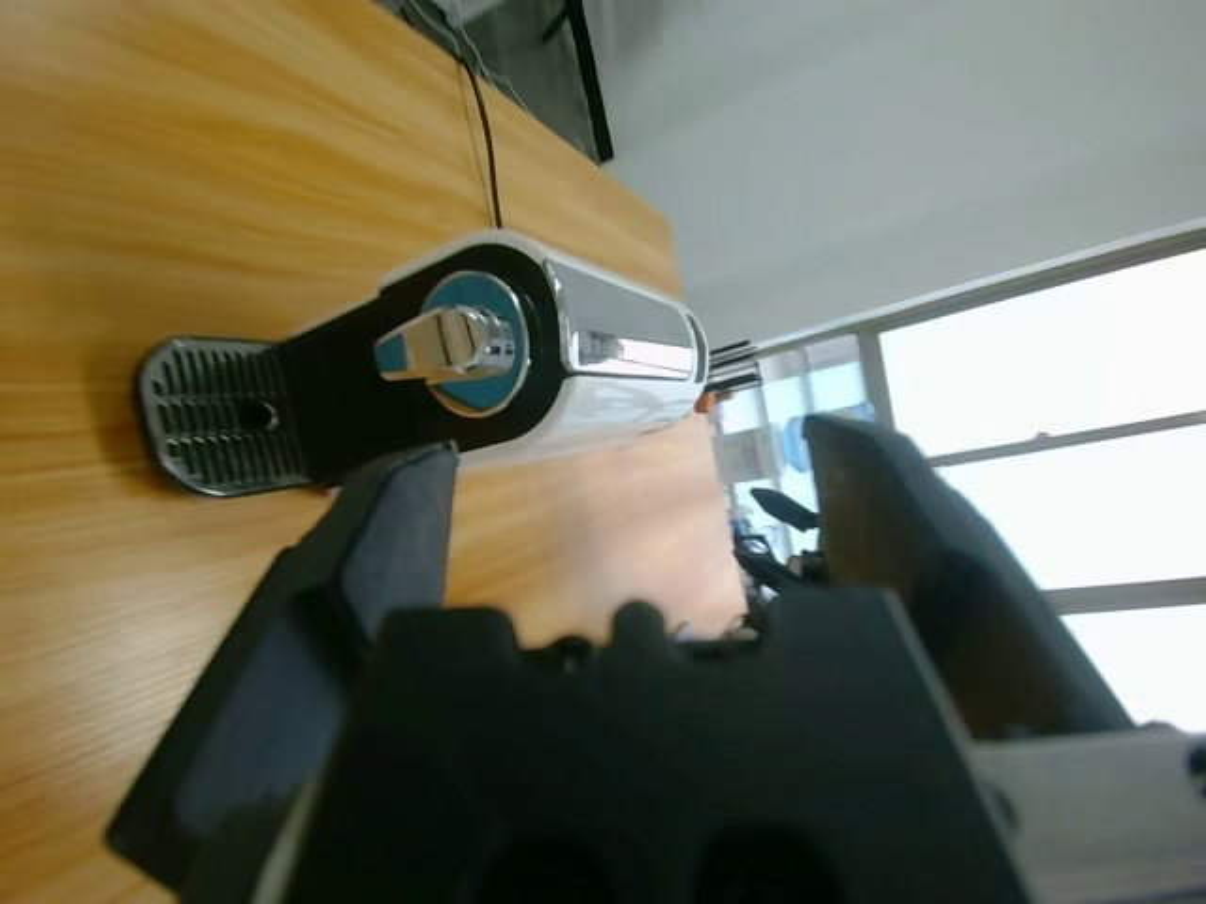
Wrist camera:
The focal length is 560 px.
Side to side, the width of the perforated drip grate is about 7.1 centimeters.
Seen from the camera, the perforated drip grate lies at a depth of 28.8 centimeters.
